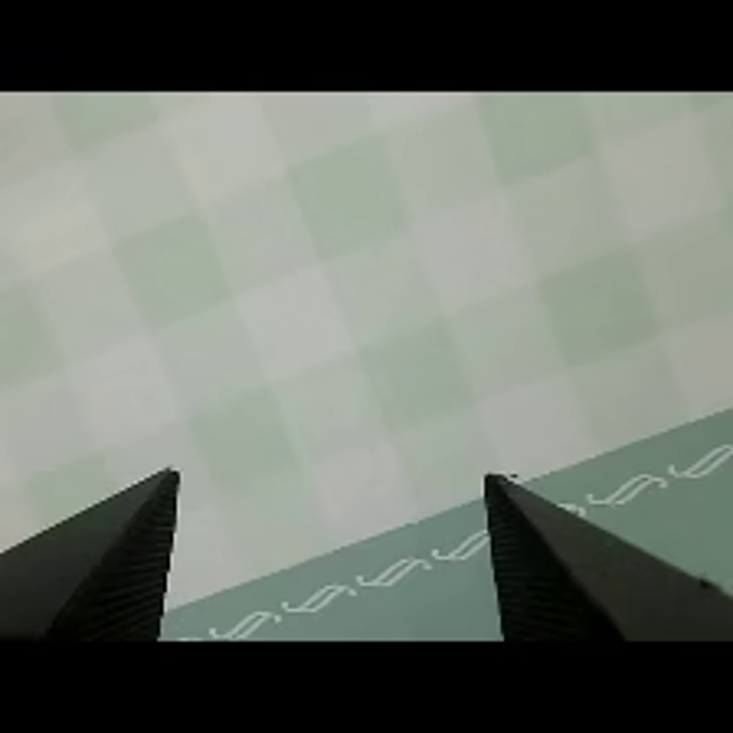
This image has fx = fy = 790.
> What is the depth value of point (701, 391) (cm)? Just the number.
32.5
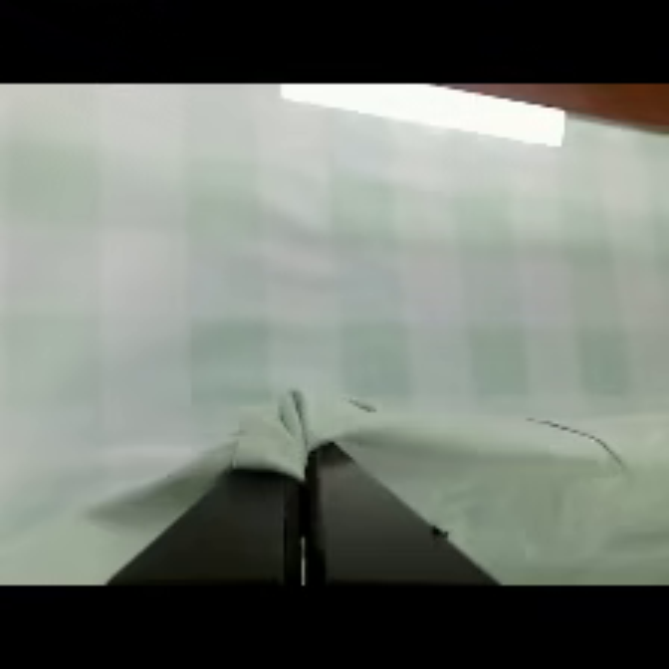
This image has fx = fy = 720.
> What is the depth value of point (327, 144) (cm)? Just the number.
38.3
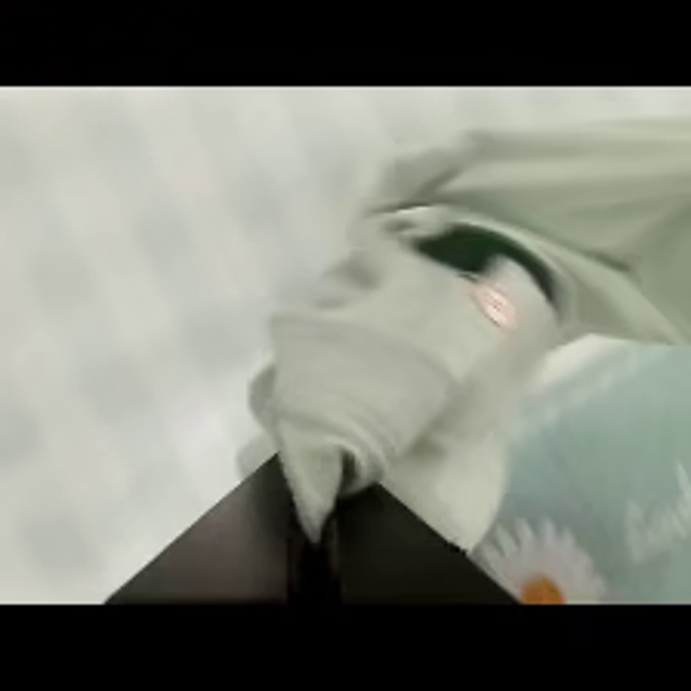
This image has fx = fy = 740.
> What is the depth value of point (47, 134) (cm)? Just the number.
50.3
